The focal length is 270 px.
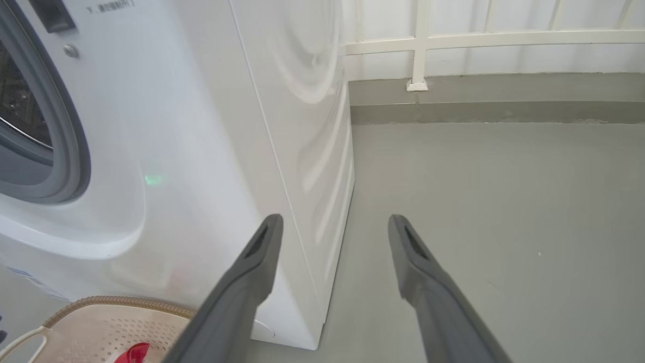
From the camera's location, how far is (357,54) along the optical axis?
107.4cm

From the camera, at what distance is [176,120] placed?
0.165m

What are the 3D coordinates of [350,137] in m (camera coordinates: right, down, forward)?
(0.068, -0.106, 0.659)

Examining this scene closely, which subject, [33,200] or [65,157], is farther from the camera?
[33,200]

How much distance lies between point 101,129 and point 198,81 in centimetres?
12.4

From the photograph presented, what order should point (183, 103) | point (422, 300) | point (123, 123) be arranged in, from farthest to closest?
point (123, 123), point (183, 103), point (422, 300)

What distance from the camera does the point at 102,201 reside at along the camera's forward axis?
0.278 metres

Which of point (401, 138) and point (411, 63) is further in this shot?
point (411, 63)

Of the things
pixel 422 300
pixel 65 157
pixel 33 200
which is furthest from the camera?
pixel 33 200

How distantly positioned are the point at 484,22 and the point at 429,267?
119.0cm

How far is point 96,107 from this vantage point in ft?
0.646

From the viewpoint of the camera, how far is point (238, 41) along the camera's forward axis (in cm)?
17.4

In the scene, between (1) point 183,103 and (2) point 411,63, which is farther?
(2) point 411,63

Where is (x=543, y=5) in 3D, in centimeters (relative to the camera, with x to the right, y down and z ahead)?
(73.9, -59.2, 88.2)

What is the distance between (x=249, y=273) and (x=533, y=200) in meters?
0.753

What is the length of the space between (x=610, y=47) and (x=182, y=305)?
60.14 inches

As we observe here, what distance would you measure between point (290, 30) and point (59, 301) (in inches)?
29.78

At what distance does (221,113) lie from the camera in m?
0.162

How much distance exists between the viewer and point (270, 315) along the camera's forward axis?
1.082 feet

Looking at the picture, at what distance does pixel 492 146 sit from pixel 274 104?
0.811m

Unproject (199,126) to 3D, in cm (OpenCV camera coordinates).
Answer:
(-7.5, -3.3, 16.4)

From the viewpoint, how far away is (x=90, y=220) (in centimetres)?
30.9

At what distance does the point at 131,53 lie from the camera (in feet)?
0.471
